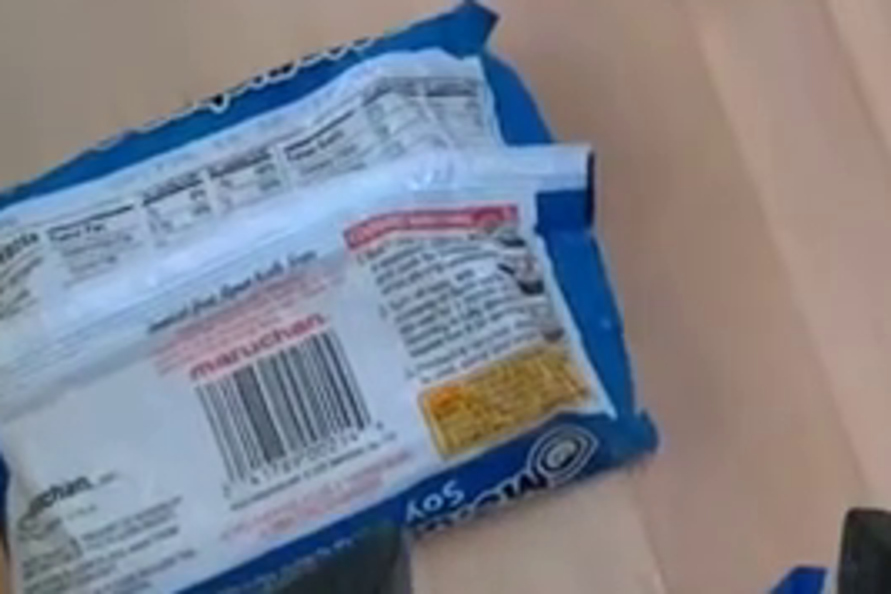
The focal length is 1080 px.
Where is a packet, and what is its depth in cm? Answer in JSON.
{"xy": [335, 372], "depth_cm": 21.5}
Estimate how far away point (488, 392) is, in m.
0.213
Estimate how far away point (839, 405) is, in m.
0.240
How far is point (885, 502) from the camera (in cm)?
23.4
